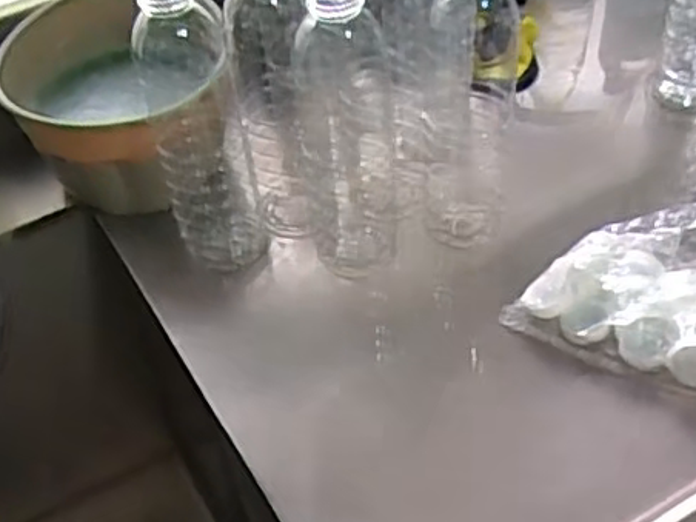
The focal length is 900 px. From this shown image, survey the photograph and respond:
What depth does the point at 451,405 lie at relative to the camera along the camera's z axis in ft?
1.859

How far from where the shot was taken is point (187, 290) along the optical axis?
0.655m

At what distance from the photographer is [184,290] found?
0.656 metres

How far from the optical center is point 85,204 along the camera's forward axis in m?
0.712

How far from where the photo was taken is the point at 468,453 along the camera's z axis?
0.540m

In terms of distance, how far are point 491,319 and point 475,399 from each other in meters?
0.065

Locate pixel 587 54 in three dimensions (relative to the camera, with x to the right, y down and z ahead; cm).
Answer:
(27.7, -23.7, 107.1)

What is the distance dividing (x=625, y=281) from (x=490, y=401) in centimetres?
12.1

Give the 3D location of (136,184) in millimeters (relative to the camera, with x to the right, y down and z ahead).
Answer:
(-156, -56, 670)

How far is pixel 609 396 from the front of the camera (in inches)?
22.19

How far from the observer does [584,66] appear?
1.083 meters

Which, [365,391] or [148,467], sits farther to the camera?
[148,467]

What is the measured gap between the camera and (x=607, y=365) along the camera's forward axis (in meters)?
0.574

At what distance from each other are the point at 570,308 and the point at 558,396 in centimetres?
6.2

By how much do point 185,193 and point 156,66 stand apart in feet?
0.498

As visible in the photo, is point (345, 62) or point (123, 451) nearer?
point (345, 62)

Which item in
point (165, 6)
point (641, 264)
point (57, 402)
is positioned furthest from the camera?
point (57, 402)

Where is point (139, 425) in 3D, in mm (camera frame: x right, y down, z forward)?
(-221, 175, 942)

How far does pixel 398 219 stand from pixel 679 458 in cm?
26.0

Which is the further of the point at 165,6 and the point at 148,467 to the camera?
the point at 148,467

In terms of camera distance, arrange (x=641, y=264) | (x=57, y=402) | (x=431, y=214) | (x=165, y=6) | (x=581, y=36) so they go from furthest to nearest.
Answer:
(x=581, y=36) > (x=57, y=402) > (x=431, y=214) > (x=641, y=264) > (x=165, y=6)

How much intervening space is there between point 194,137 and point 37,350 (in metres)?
0.335

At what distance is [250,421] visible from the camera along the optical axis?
0.551 m
